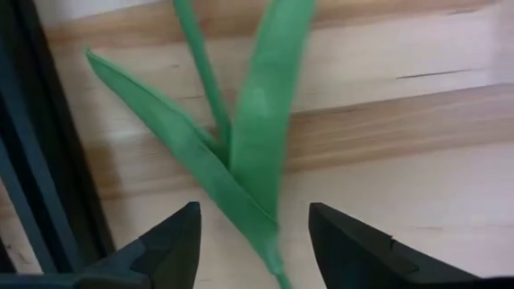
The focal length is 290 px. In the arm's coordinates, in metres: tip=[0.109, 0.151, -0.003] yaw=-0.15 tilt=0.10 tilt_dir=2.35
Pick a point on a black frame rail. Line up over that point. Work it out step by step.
Black frame rail: at (36, 142)
Where the gripper would land: (256, 212)
Gap right in the picture ≈ -0.075 m
Gap up in the picture ≈ 0.029 m
Picture right, in the arm's axes = (cos(yaw), sin(yaw)) = (cos(-0.15), sin(-0.15)) = (0.989, -0.149)
Picture up, in the arm's axes = (-sin(yaw), cos(yaw)) = (0.149, 0.989)
Move = gap right × picture right + gap up × picture up = -0.075 × (0.989, -0.149) + 0.029 × (0.149, 0.989) = (-0.070, 0.040) m
Target = tip + move = (0.109, 0.151) + (-0.070, 0.040) = (0.039, 0.191) m
Length of the move = √((-0.070)² + 0.040²) = 0.081 m
Already lined up (within 0.02 m)? 0.081 ≥ 0.02, so no
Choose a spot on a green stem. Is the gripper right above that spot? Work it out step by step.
Green stem: at (202, 76)
Where the gripper would land: (256, 212)
Gap right in the picture ≈ -0.021 m
Gap up in the picture ≈ 0.049 m
Picture right, in the arm's axes = (cos(yaw), sin(yaw)) = (cos(-0.15), sin(-0.15)) = (0.989, -0.149)
Picture up, in the arm's axes = (-sin(yaw), cos(yaw)) = (0.149, 0.989)
Move = gap right × picture right + gap up × picture up = -0.021 × (0.989, -0.149) + 0.049 × (0.149, 0.989) = (-0.013, 0.052) m
Target = tip + move = (0.109, 0.151) + (-0.013, 0.052) = (0.096, 0.203) m
Length of the move = √((-0.013)² + 0.052²) = 0.054 m
Lined up (within 0.02 m)? 0.054 ≥ 0.02, so no
